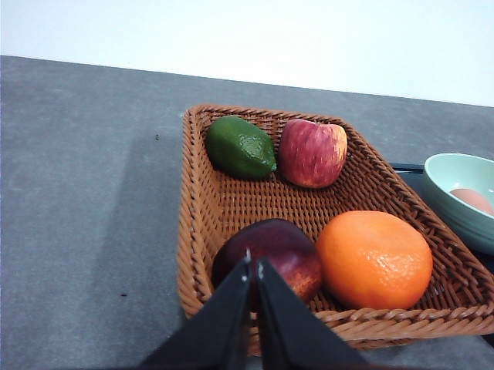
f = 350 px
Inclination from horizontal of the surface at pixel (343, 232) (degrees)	30
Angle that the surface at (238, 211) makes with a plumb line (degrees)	89
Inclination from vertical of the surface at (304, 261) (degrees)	53
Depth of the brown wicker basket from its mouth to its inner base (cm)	5.6
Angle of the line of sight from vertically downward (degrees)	58
